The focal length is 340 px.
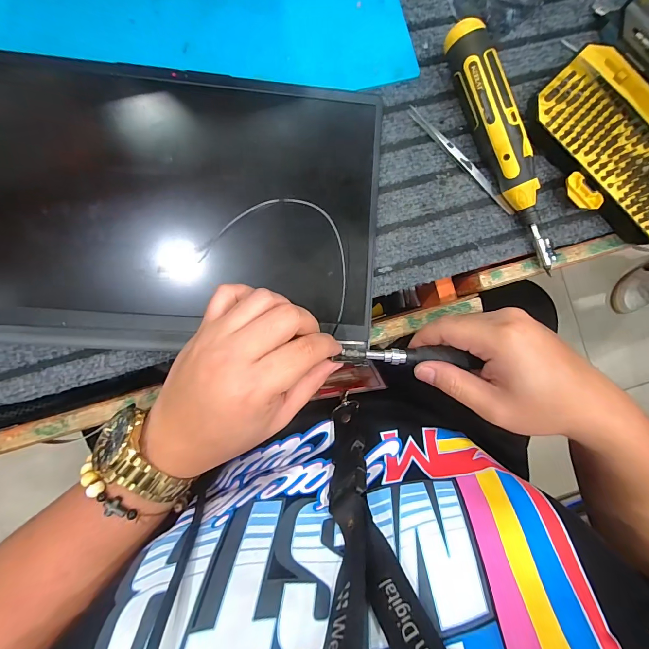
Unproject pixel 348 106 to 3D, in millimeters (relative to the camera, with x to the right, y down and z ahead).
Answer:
(23, -196, 288)

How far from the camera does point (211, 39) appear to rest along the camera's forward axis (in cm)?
29.0

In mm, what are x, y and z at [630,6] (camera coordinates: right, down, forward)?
(259, -268, 246)

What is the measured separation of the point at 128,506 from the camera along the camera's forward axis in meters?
0.247

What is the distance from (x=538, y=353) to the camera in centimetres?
22.9

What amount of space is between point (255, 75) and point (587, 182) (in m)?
0.311

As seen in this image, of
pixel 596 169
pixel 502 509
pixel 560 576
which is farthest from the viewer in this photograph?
pixel 596 169

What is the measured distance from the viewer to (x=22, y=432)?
1.001ft

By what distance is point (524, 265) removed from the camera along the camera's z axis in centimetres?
29.9

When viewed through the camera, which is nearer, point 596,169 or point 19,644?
point 19,644

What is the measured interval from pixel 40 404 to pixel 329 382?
0.886 ft

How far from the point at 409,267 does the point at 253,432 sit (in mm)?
185

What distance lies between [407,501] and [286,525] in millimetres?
85

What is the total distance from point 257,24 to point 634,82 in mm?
347

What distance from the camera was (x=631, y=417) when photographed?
23.5 cm

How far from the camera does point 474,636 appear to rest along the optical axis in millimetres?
183

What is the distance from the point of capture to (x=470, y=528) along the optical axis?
0.224 metres

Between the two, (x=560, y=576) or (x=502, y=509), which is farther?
(x=502, y=509)

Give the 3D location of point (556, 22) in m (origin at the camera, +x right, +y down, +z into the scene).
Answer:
(0.228, -0.296, 0.292)

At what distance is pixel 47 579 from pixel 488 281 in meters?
0.391

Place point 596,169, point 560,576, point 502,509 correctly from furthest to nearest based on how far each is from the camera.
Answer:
point 596,169
point 502,509
point 560,576

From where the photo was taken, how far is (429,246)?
298mm
